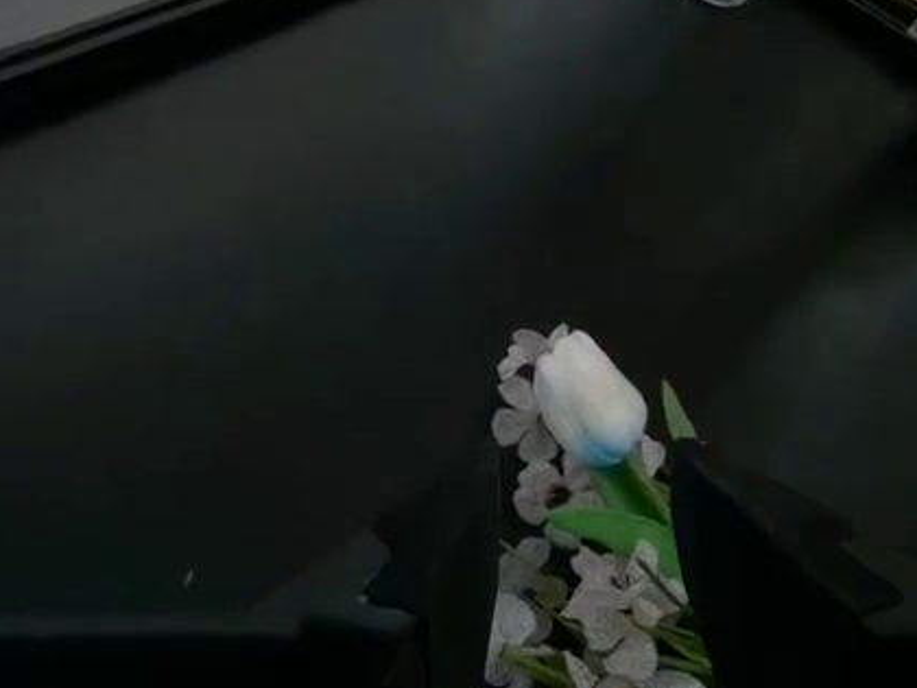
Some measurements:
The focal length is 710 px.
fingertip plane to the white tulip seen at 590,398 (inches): 4.9
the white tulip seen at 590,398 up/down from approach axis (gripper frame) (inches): down 1.6
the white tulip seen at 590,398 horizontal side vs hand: right
